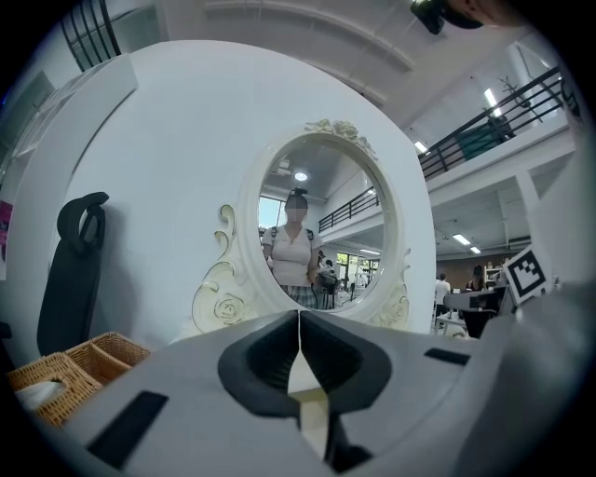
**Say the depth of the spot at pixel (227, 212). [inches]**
It's about 12.3 inches away.

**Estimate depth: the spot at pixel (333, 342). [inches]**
I'd estimate 2.6 inches.

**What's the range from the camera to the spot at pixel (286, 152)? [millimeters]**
389 millimeters or so.

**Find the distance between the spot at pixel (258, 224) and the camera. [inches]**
13.0 inches from the camera.

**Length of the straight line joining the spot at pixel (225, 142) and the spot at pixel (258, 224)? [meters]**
Approximately 0.305 meters.

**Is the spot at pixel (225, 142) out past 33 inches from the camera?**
No

